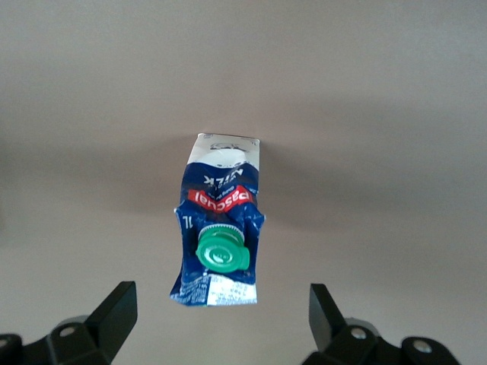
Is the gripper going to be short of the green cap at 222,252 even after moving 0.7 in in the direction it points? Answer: yes
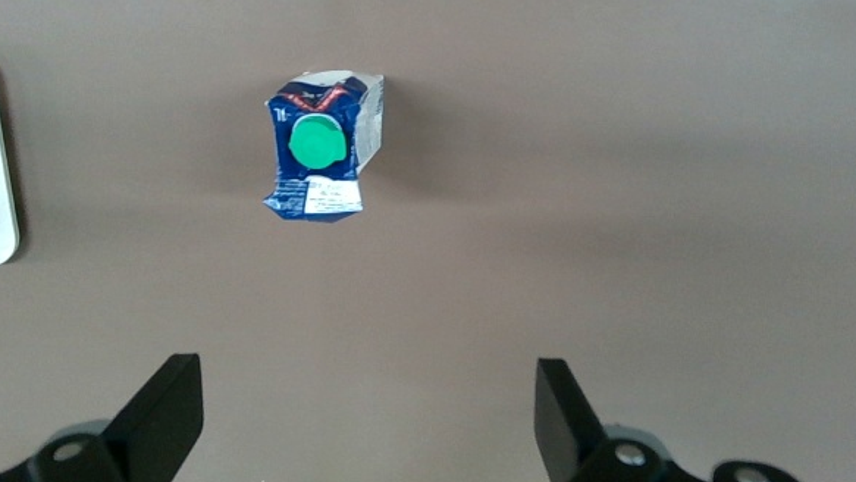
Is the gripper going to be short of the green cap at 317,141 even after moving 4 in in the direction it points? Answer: yes
